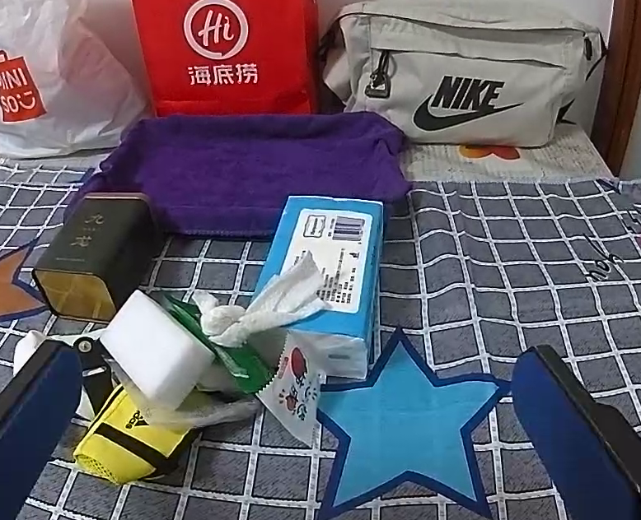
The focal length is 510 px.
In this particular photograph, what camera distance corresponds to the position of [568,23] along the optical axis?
22.14 inches

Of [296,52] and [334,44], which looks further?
[334,44]

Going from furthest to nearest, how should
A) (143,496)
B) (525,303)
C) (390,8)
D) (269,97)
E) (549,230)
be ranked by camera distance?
(269,97) → (390,8) → (549,230) → (525,303) → (143,496)

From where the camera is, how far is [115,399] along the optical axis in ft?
1.133

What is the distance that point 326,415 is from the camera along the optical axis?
36.2 cm

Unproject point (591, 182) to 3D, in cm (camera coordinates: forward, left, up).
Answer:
(57.2, -34.5, 9.0)

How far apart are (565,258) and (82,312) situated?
468mm

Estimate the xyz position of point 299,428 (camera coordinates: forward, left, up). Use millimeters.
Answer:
(337, 14, -116)

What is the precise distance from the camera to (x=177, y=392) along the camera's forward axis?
1.037 ft

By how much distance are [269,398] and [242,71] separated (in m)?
0.458

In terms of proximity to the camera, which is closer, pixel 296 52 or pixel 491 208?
pixel 491 208

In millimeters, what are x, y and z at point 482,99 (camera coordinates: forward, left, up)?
(599, -208, 200)

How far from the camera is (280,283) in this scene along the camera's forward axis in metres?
0.364

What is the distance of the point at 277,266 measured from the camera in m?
0.404

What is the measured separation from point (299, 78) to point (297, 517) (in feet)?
1.700

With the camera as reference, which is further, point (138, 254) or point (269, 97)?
point (269, 97)

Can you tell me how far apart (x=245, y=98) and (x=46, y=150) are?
0.989 feet

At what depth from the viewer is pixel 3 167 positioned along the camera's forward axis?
62.9cm

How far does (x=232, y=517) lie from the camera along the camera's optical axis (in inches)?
11.98

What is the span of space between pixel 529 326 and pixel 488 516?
0.179 meters

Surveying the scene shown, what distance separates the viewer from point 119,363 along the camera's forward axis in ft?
1.085

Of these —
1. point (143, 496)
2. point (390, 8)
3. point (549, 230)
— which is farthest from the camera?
point (390, 8)

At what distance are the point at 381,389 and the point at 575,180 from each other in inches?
15.32
